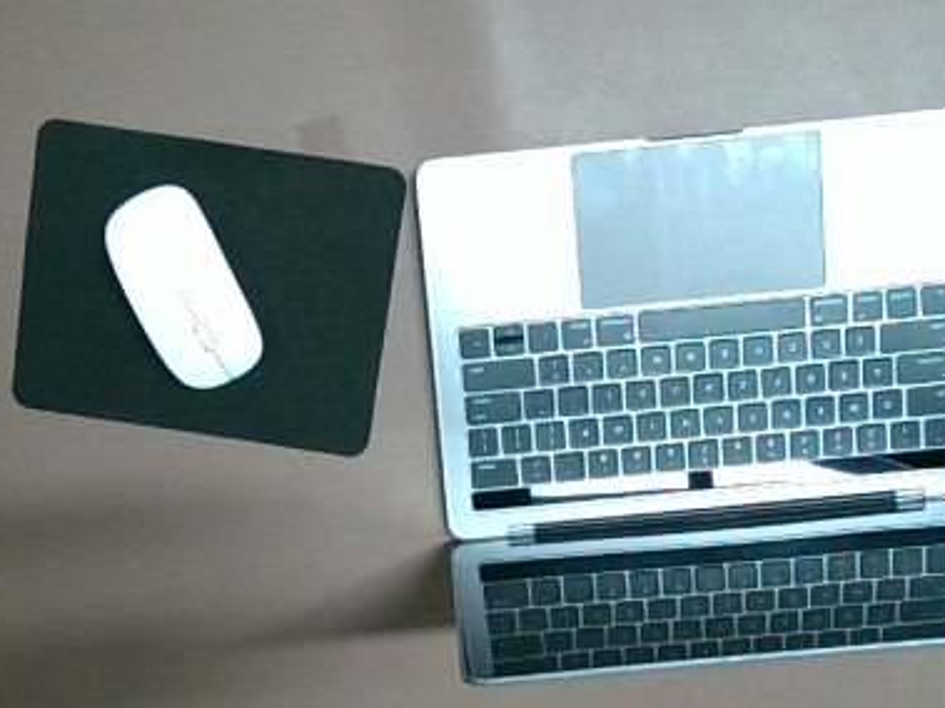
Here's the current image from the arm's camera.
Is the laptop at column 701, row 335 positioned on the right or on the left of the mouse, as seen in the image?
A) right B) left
A
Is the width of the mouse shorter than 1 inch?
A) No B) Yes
A
